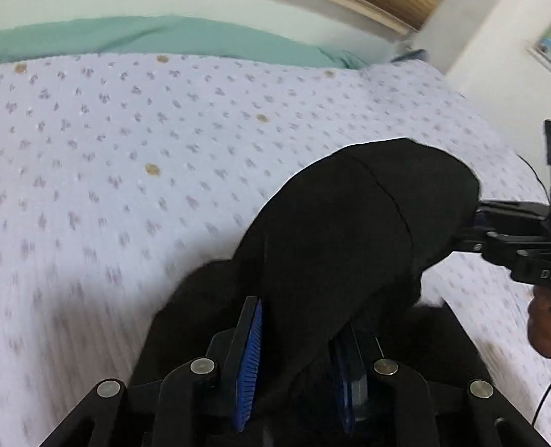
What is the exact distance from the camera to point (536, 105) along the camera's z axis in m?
0.657

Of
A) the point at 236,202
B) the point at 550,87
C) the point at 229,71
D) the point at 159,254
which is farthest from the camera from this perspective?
the point at 550,87

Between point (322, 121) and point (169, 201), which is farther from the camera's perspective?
point (322, 121)

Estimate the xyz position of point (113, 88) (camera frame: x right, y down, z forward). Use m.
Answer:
(-0.208, -0.169, 0.333)

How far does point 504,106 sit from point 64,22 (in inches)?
43.95

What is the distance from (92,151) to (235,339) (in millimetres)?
285

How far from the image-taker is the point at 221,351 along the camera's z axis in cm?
8.7

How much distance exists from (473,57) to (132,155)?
0.895 meters

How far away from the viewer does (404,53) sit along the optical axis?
75.6 centimetres

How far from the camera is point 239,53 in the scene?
1.630 ft

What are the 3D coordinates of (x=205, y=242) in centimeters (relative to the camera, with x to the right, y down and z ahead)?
(-6.6, 1.8, 29.4)

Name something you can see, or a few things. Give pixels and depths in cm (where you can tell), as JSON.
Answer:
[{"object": "green sheet", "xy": [126, 38], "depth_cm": 37.9}, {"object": "black garment", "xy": [356, 227]}]

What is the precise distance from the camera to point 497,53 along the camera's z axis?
679mm

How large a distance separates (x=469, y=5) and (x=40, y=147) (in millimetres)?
991

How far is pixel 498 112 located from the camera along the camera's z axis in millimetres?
753

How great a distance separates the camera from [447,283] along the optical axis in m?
0.425

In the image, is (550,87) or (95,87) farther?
(550,87)

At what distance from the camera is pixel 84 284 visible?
21.4cm
